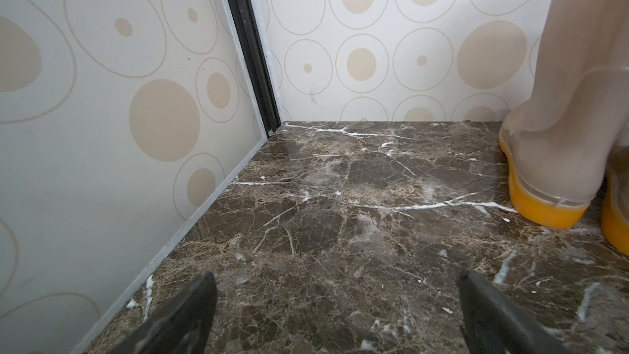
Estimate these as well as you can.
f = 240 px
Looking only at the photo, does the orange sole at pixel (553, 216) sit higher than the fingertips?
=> yes
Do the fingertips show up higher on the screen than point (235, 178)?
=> no
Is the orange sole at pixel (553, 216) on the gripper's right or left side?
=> right
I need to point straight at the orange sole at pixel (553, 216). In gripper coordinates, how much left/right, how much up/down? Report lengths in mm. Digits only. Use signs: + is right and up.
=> (207, -70)
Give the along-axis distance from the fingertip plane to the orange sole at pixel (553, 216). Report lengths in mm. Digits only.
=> 115
